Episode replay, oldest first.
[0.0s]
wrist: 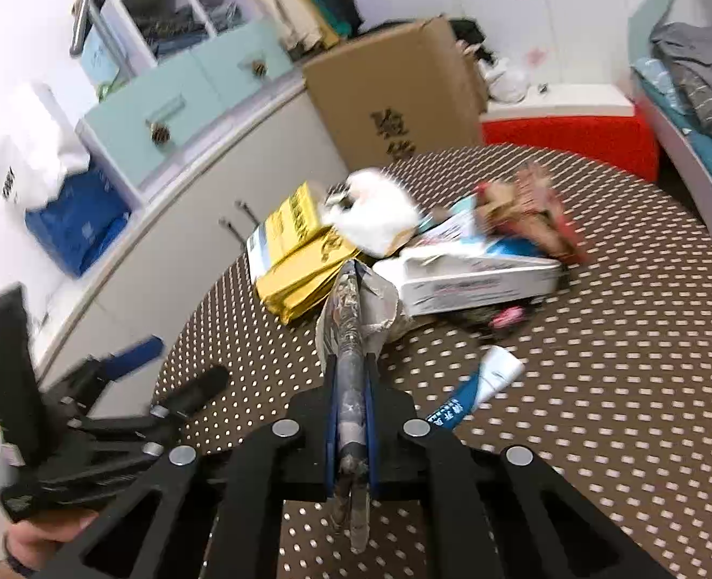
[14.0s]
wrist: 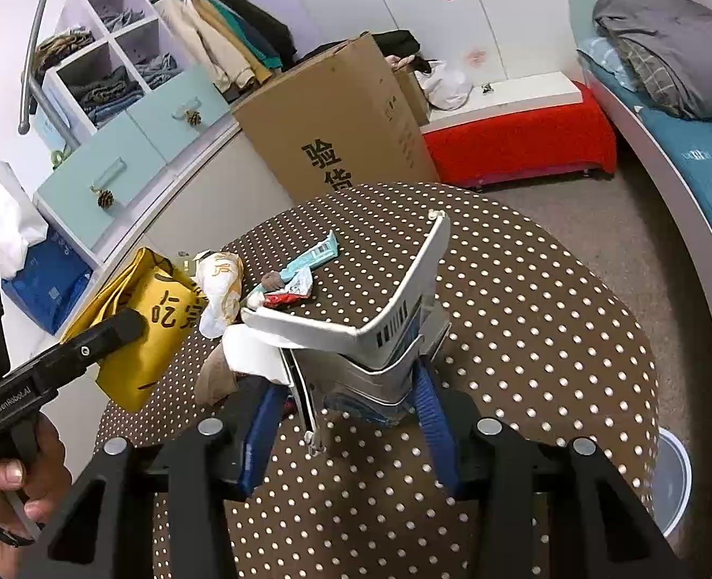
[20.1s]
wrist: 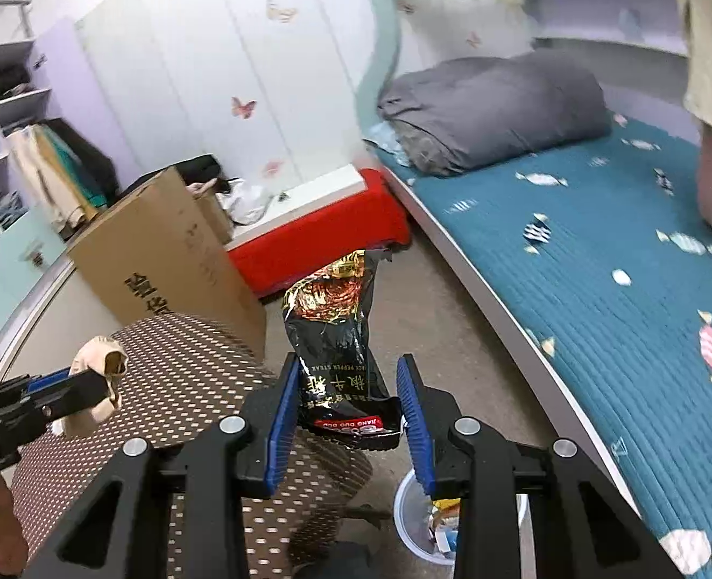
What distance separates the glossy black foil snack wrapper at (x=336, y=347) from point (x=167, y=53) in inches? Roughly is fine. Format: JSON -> {"answer_in": 69}
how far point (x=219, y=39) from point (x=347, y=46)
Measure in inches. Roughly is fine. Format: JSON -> {"answer_in": 24}
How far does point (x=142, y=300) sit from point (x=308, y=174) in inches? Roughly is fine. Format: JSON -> {"answer_in": 40}
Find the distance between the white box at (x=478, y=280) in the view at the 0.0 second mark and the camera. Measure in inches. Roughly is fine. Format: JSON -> {"answer_in": 7}
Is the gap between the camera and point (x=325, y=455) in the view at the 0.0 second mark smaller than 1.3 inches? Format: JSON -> {"answer": false}
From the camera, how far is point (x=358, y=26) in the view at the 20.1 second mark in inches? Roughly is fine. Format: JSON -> {"answer_in": 47}
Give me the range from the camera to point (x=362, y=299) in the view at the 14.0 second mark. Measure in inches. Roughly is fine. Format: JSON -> {"answer_in": 10}
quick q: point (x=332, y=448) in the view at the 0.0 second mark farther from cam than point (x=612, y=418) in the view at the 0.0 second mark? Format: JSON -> {"answer": false}
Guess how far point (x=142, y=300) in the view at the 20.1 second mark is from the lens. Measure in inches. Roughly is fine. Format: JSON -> {"answer_in": 42}
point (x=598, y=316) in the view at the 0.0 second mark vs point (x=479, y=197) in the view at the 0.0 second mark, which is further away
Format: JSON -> {"answer": "point (x=479, y=197) in the view at the 0.0 second mark"}
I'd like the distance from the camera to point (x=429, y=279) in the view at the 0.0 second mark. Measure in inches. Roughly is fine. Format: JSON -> {"answer_in": 8}
